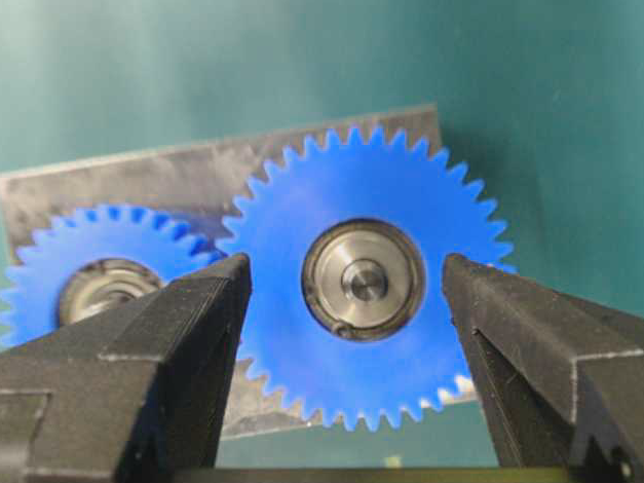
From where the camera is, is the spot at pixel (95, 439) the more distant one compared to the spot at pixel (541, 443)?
No
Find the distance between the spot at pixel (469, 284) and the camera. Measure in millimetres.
The spot at pixel (469, 284) appears at a camera distance of 136 millimeters.
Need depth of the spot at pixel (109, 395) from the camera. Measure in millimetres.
Relative to the camera, the spot at pixel (109, 395) sits at a depth of 78 millimeters.
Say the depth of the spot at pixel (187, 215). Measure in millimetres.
Relative to the camera, the spot at pixel (187, 215) sits at a depth of 217 millimeters.
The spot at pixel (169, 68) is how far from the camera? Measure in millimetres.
The image puts the spot at pixel (169, 68) at a depth of 240 millimeters.
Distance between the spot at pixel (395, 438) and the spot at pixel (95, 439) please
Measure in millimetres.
From the spot at pixel (395, 438) to the spot at pixel (95, 439) it is 192 millimeters.
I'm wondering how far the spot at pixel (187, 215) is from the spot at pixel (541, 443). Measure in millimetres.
Going straight from the spot at pixel (541, 443) to the spot at pixel (187, 215) covers 139 millimeters.
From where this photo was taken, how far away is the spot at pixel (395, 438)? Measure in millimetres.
From the lens, the spot at pixel (395, 438) is about 249 millimeters away.
